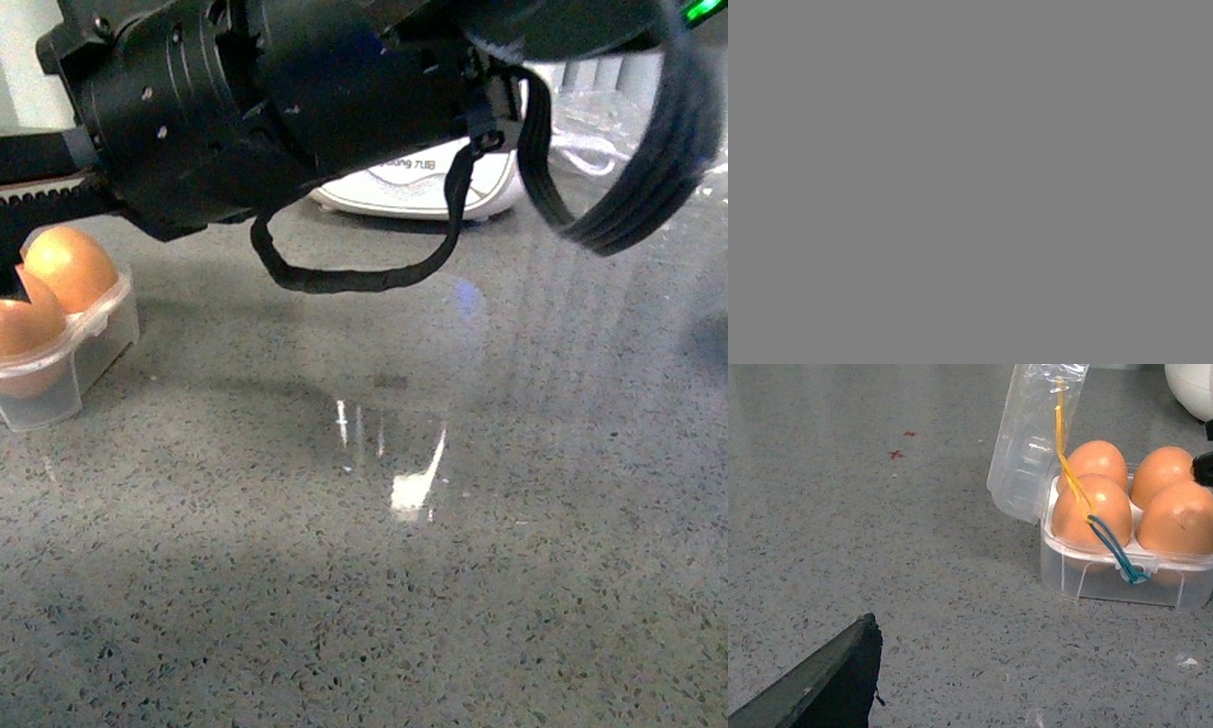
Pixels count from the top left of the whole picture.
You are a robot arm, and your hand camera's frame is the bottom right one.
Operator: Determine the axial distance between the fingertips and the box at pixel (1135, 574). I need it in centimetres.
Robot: 11.6
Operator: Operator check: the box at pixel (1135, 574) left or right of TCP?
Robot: right
